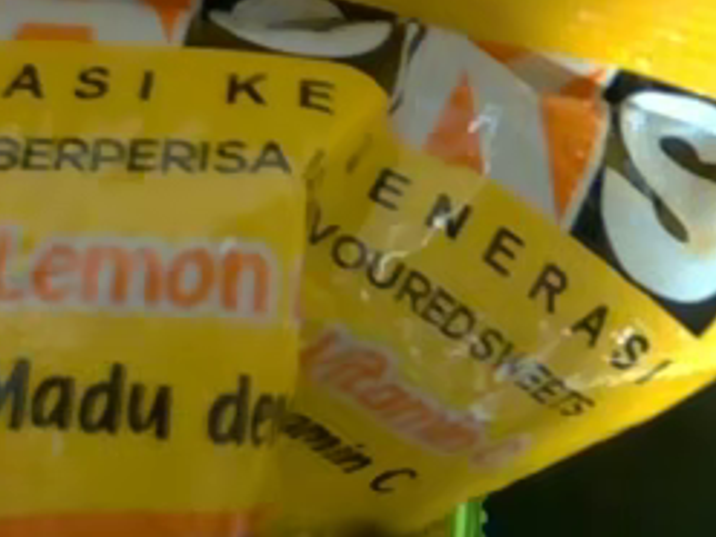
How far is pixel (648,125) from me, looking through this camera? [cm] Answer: 7.9 cm
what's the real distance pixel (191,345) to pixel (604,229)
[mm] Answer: 34 mm
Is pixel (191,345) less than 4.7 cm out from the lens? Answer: no
